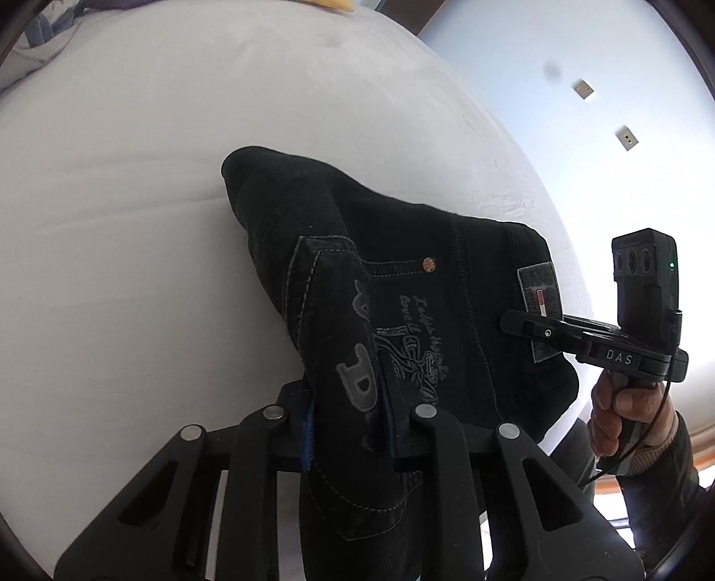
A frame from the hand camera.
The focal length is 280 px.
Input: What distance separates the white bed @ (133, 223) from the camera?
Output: Around 146 mm.
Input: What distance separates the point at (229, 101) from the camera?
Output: Around 221 mm.
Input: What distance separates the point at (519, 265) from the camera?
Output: Around 210 mm.
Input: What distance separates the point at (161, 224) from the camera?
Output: Around 156 mm.
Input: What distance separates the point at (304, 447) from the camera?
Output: Around 67 mm.
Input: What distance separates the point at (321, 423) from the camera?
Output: Around 86 mm.
